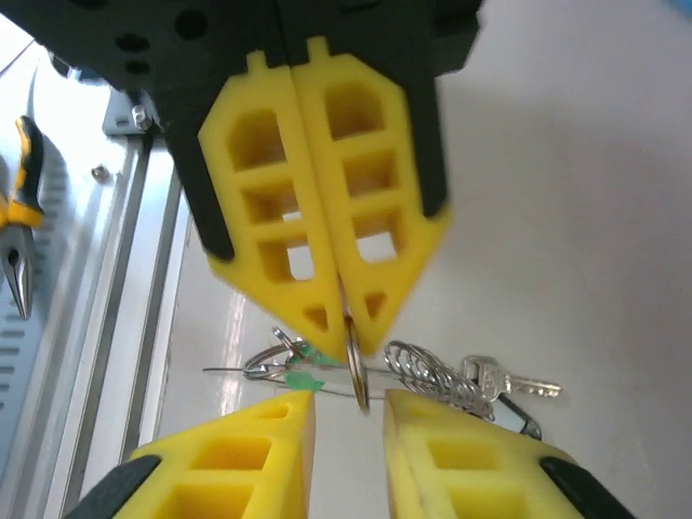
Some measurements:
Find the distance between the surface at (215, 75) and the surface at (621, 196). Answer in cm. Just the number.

28

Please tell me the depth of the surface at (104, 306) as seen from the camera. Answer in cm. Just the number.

28

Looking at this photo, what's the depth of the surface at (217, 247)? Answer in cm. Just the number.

9

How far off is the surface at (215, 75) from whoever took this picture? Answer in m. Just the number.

0.08

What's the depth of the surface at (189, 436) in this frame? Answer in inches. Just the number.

3

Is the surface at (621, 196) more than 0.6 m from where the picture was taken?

no

